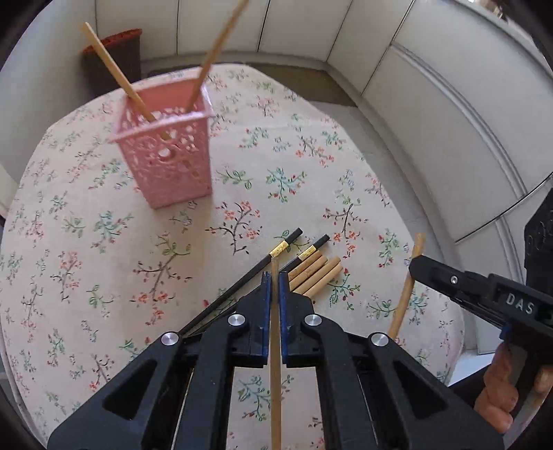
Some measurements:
- Range to the floral tablecloth located at [311, 156]? Give it in centimetres. Roughly is fine.
- ~27 centimeters
- the pink basket located at [166, 145] vs the spot at pixel [184, 168], which is further away
- the spot at pixel [184, 168]
- I'm wondering how far the floral tablecloth located at [311, 156] is from the pink basket located at [166, 145]. Give it in centimetres. Roughly is fine.
- ~19 centimeters
- So how far away from us is the spot at pixel [240, 406] in this picture? Give it in centimetres. Roughly is fine.
- ~13 centimeters
- Can you measure the spot at pixel [403, 255] to the spot at pixel [240, 406]? Give it in centimetres. Roughly is fine.
- ~24 centimeters
- Guess how far the spot at pixel [403, 255] is from the lens. Give it in centimetres. Roughly is fine.
- ~23 centimeters
- Calculate the distance from the spot at pixel [184, 168] to the spot at pixel [231, 319]. Give it in centimetres. Roughly is fine.
- ~13 centimeters
